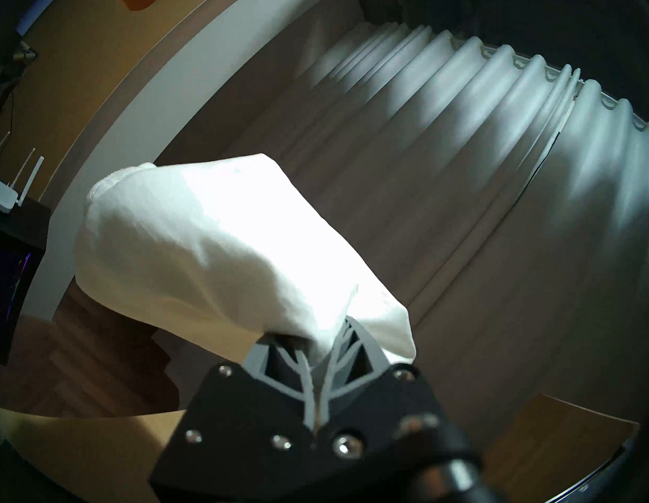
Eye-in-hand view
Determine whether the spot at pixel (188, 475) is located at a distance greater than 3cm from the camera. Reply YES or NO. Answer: YES.
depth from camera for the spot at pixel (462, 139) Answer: Approximately 117.6cm.
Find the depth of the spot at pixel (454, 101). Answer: Approximately 126.1cm.
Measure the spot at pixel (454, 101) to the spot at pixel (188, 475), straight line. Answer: Approximately 165.7cm.
